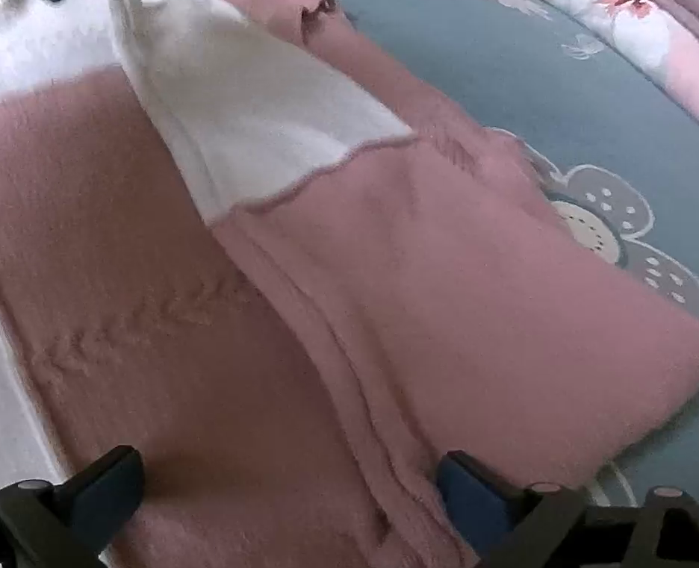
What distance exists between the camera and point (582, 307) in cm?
21.3

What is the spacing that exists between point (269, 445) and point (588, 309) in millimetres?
139

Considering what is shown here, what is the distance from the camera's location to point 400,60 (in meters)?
0.371

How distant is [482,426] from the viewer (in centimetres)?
17.0

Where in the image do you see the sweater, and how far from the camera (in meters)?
(199, 301), 0.183 meters

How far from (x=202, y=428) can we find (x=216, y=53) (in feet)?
0.706

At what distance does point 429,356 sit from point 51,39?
0.946ft

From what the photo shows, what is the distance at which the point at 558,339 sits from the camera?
201 mm

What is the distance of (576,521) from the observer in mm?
80

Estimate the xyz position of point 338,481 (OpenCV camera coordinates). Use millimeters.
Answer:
(-3, 57, 153)

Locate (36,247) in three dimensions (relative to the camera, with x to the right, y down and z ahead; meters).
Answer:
(-0.115, -0.016, 0.183)

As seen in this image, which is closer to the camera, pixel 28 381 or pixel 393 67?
pixel 28 381

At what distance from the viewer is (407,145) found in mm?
260

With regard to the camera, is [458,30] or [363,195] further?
[458,30]

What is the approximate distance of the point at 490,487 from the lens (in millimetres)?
109

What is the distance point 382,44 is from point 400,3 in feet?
0.403

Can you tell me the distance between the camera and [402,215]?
0.224m

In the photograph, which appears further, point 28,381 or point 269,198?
point 269,198
